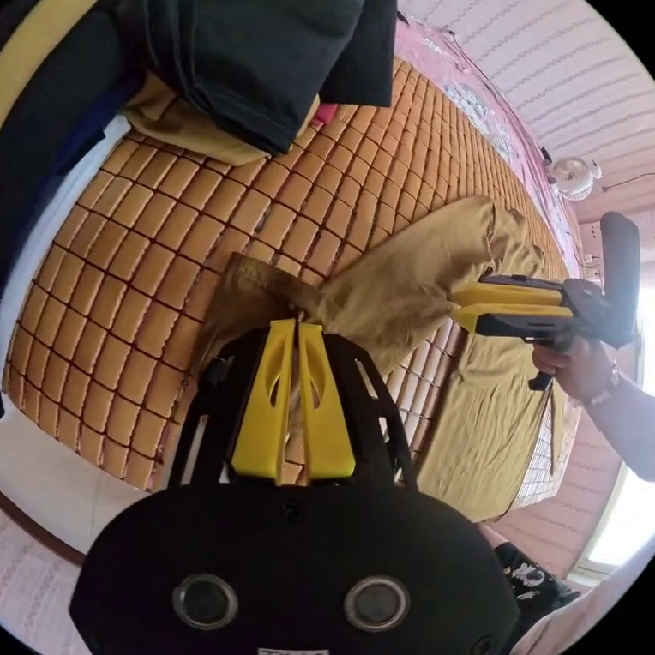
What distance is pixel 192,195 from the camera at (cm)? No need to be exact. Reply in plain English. It's 15 centimeters away.
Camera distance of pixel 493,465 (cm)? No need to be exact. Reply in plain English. Around 35 centimeters.
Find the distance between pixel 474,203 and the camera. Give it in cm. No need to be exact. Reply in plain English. Roughly 30 centimeters from the viewpoint.
